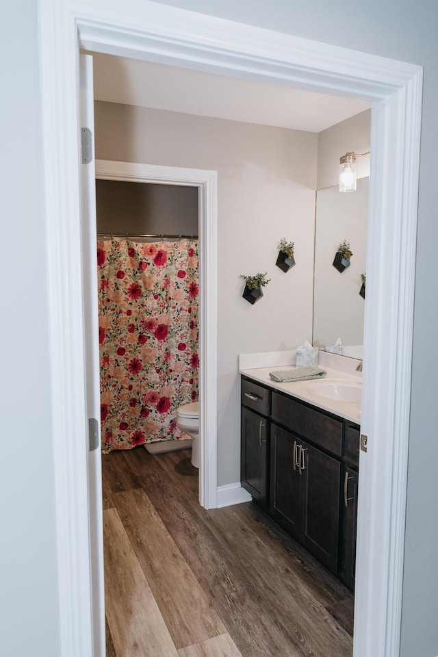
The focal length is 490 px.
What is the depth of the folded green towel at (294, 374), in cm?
301.6
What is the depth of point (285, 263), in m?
3.29
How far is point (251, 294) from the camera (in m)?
3.19
